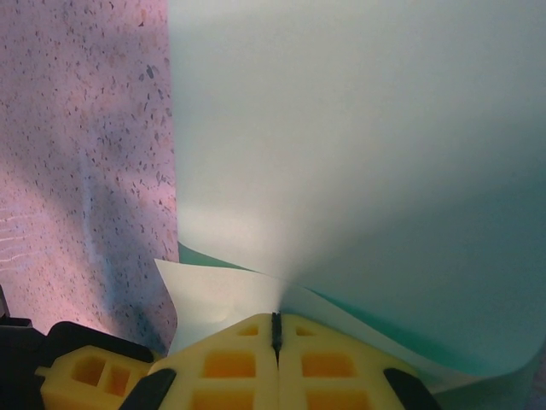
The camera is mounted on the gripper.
**Q: distance between the paper at pixel column 358, row 154 and the spot at pixel column 68, row 255? Answer in inches.**
7.8 inches.

**Q: distance between the spot at pixel column 43, row 270 and the spot at pixel column 475, row 83? Answer in inches.**
11.3 inches.

**Q: distance between the spot at pixel column 429, row 108 and the spot at pixel column 335, row 14? Answer in inches.**
1.1 inches.

**Q: distance between the spot at pixel column 431, row 32 and the spot at pixel column 31, row 285? Answer in inches.**
13.0 inches.

**How far into the scene is the paper at pixel column 358, row 154, counting from the camera? Answer in inches.**
2.8 inches.

